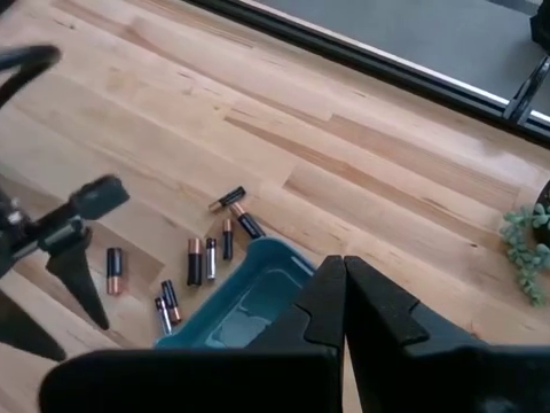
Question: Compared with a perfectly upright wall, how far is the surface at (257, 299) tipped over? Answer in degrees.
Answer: 80

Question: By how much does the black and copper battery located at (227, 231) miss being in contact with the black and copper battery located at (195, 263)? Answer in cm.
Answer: 2.1

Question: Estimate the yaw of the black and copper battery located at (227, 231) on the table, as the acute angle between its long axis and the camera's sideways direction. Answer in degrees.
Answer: 87

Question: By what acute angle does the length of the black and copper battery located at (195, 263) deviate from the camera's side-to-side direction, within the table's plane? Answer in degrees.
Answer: 89

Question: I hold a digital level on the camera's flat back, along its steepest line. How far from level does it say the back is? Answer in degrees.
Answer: 23

